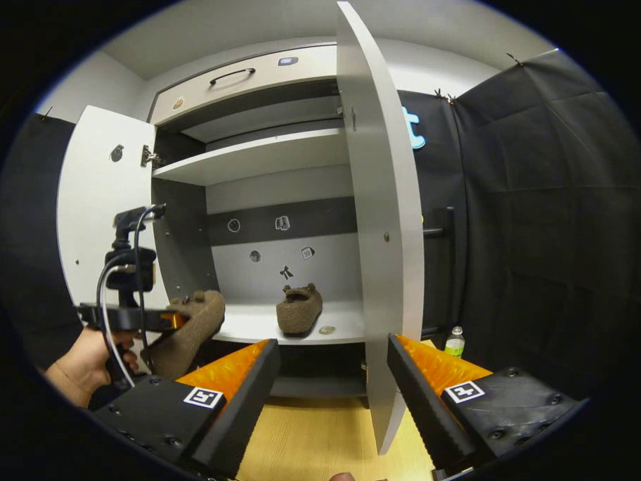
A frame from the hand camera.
(1) I want to know how far the small bottle at (454, 342) is from the point at (263, 233). In mm, please. Tell me briefly.
Solution: The distance is about 726 millimeters.
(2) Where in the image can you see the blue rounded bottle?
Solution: I can't find the blue rounded bottle in this picture.
(3) Need depth of the point at (288, 143) from the camera. In mm, please. Tell me briefly.
Solution: I'd say 411 millimeters.
